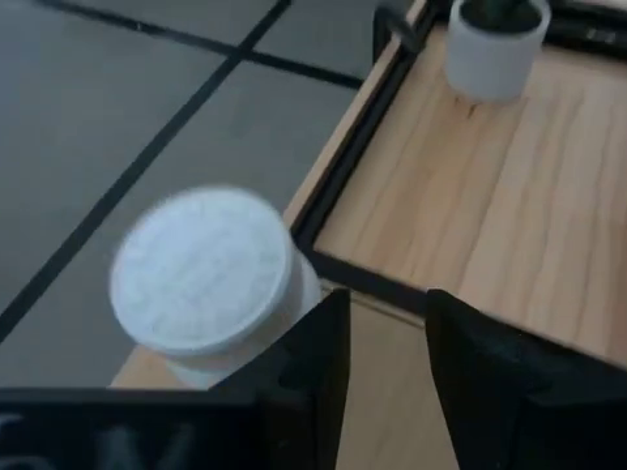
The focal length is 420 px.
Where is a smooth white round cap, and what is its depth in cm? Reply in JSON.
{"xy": [204, 261], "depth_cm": 9.7}
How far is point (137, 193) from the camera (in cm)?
148.4
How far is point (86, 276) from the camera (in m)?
1.327
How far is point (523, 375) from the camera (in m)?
0.063
